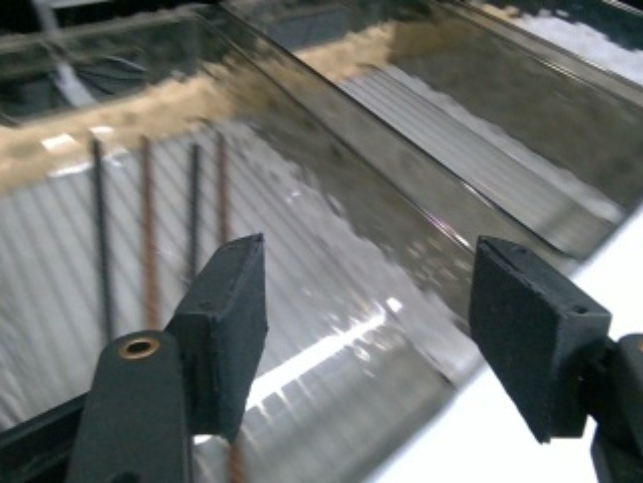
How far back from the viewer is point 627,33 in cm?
37.9

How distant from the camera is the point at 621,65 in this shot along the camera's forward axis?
0.391 metres

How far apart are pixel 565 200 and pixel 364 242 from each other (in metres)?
0.178

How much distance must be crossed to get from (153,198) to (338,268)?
4.72 inches

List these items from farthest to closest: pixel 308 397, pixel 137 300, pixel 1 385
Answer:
pixel 137 300, pixel 308 397, pixel 1 385

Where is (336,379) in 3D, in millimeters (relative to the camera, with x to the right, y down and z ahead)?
(7, 64, 204)

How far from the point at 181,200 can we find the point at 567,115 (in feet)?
0.869

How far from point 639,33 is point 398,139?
1.055 ft

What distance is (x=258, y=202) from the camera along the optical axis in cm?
27.1

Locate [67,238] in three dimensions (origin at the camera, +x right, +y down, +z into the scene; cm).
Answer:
(-13.9, -0.2, 24.0)

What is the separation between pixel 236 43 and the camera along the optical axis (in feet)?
0.893

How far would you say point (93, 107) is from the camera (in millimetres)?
268

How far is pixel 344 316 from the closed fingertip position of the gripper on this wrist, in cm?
11.7

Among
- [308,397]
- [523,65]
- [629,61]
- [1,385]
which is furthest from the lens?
[629,61]

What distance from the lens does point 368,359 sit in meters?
0.212

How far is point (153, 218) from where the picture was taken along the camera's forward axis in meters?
0.255

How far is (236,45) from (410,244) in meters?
0.155

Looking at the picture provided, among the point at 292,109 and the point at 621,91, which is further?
the point at 621,91

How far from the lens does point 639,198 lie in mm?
289

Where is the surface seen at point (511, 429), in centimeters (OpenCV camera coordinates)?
(8.9, 8.8, 20.0)

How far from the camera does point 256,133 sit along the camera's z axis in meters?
0.265

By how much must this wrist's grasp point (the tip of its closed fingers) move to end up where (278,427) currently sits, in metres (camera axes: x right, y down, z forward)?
(-0.031, 0.073, 0.074)

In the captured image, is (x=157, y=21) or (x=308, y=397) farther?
(x=157, y=21)

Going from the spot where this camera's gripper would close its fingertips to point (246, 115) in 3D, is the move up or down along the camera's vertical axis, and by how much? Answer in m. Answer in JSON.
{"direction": "up", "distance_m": 0.084}

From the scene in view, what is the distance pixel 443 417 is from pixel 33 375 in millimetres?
183

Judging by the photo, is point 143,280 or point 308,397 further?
point 143,280

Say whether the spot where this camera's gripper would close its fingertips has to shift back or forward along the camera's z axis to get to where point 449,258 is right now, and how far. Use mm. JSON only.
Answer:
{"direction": "forward", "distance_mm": 64}
